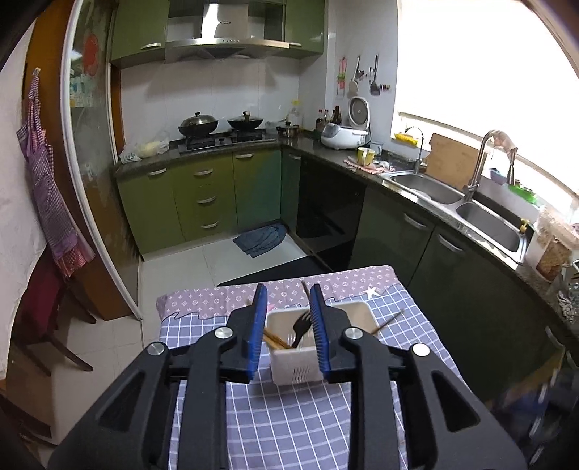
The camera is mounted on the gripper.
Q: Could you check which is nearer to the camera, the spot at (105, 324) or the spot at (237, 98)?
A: Comparing how far the spot at (105, 324) and the spot at (237, 98) are from the camera, the nearer is the spot at (105, 324).
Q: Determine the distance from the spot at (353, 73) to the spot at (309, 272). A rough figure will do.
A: Straight-line distance, the spot at (353, 73) to the spot at (309, 272): 5 feet.
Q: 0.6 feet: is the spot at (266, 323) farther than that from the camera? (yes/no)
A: Yes
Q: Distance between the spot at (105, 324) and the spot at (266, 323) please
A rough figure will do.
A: The 3D distance between the spot at (105, 324) and the spot at (266, 323) comes to 5 feet.
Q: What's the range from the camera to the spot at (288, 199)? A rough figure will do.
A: Relative to the camera, the spot at (288, 199) sits at a depth of 6 feet.
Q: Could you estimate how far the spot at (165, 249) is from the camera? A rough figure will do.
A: The distance from the camera to the spot at (165, 249) is 5 feet.
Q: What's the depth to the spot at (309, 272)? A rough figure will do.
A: The distance between the lens and the spot at (309, 272) is 5 feet.
